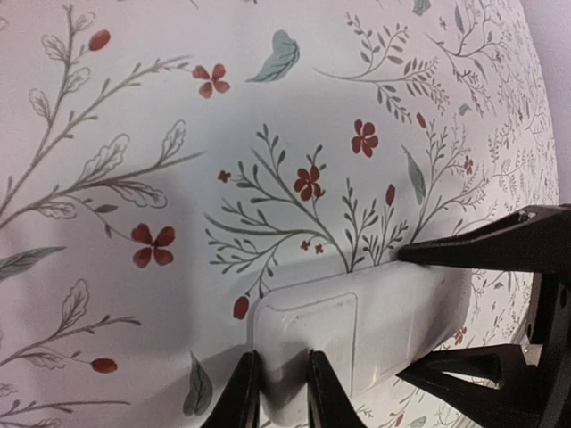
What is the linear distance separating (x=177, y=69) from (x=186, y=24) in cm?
1.7

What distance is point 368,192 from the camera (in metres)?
0.126

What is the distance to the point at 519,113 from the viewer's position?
0.257 meters

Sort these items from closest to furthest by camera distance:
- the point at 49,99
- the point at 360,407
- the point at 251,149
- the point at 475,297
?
the point at 49,99 → the point at 251,149 → the point at 360,407 → the point at 475,297

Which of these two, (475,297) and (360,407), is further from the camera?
(475,297)

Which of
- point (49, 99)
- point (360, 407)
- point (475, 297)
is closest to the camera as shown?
point (49, 99)

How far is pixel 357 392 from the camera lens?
0.344 feet

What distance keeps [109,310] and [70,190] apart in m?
0.036

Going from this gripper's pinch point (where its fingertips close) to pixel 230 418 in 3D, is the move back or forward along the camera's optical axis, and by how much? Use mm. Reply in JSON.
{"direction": "back", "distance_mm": 34}

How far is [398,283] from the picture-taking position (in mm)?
113

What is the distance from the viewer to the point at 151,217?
0.270ft

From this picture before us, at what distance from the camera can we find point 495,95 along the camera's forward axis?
0.701 feet

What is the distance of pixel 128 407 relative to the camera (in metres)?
0.077

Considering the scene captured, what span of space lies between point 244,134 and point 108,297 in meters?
0.066

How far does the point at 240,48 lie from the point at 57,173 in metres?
0.071

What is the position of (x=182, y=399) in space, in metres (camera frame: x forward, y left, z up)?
(0.087, 0.034, -0.066)

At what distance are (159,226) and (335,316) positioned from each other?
63 millimetres

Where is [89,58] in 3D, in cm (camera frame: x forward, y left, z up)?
(6.9, 5.7, 4.4)

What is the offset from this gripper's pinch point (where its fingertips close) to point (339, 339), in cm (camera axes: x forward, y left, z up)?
(0.5, -1.9, 0.8)

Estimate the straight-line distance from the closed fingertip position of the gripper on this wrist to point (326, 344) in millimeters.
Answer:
16

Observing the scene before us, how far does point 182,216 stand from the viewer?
8.7 centimetres

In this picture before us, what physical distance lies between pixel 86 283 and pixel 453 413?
299 millimetres

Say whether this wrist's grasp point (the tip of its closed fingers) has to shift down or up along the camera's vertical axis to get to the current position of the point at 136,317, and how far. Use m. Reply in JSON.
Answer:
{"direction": "up", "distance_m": 0.020}

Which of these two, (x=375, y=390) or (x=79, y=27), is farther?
(x=375, y=390)

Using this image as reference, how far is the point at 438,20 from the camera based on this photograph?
16.3 centimetres

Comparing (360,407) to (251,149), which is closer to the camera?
(251,149)

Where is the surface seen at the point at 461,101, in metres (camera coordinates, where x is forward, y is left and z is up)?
(0.174, -0.122, 0.074)
